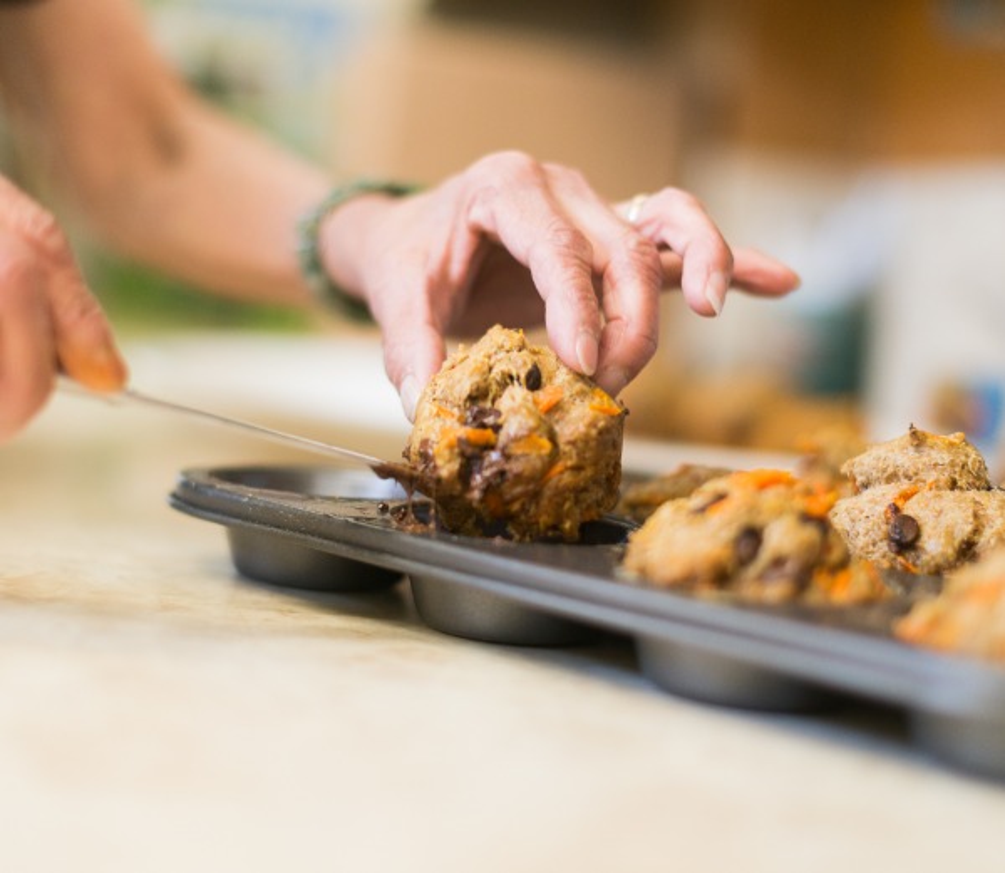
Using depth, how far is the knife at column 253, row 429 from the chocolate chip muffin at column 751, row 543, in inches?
Approx. 6.8 inches

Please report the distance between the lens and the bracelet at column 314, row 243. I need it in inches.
Approx. 34.7 inches

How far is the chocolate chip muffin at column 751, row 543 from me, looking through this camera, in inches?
Approx. 22.4 inches

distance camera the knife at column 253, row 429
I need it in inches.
Approx. 25.9 inches

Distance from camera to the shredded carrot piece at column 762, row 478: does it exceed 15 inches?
Yes

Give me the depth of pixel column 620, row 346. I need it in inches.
Approx. 26.4 inches

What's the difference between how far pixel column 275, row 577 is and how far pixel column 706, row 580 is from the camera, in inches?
Approx. 4.4 inches

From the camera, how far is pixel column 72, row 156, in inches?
Approx. 43.1 inches

